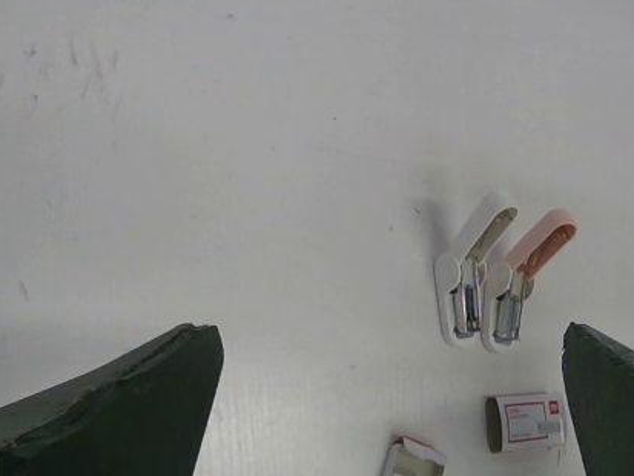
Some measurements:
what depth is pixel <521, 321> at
That's 45.1 cm.
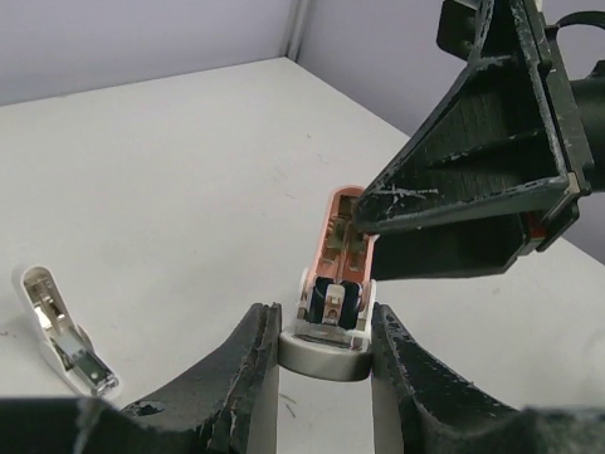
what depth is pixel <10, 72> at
That's 58.4 cm.
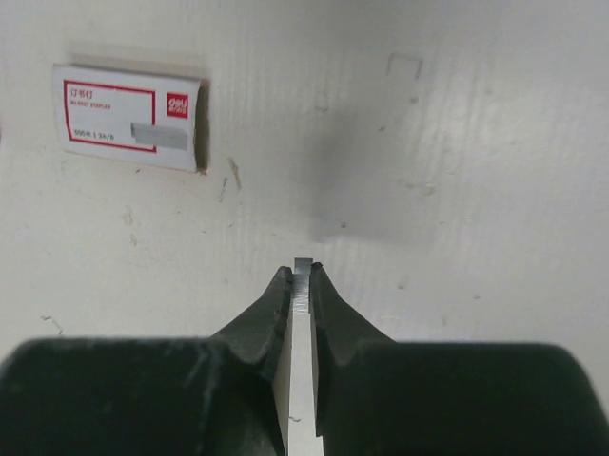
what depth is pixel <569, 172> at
That's 15.1 cm.
